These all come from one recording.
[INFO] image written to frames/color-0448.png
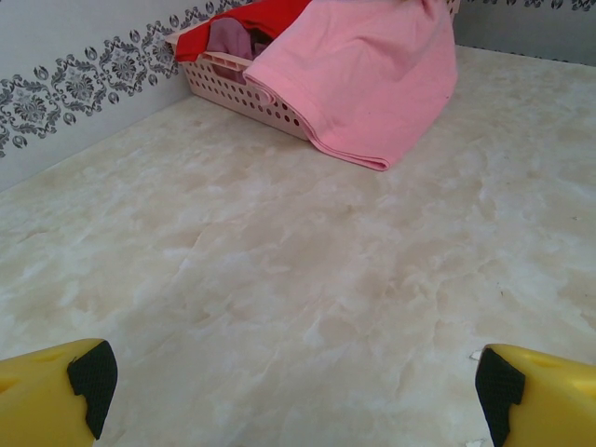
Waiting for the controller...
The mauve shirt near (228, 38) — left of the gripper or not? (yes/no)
Yes
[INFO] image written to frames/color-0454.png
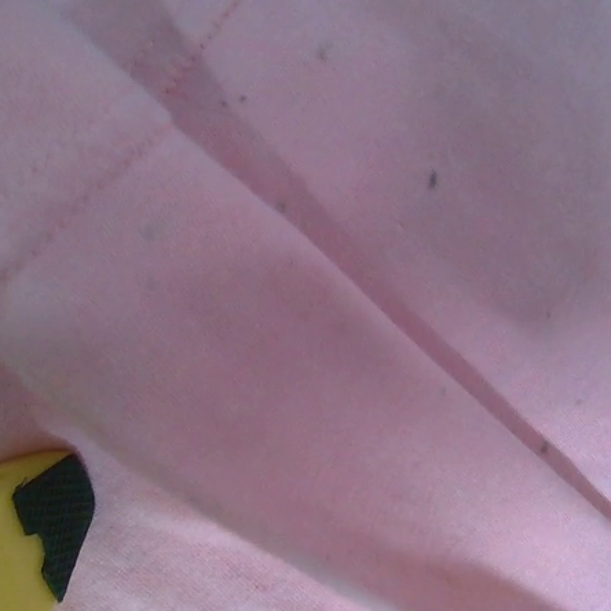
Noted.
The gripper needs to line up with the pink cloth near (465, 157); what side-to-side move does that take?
23 mm to the right
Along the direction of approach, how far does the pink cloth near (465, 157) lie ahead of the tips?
Approximately 41 mm
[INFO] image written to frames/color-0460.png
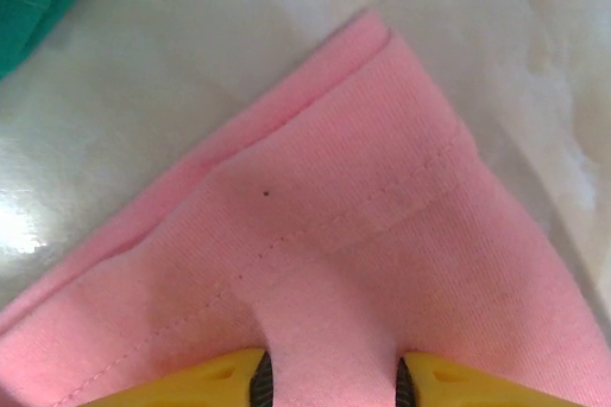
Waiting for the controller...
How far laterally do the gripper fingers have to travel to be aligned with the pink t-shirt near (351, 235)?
3 mm to the right
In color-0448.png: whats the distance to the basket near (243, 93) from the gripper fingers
Approximately 392 mm
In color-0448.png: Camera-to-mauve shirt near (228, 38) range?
Approximately 395 mm
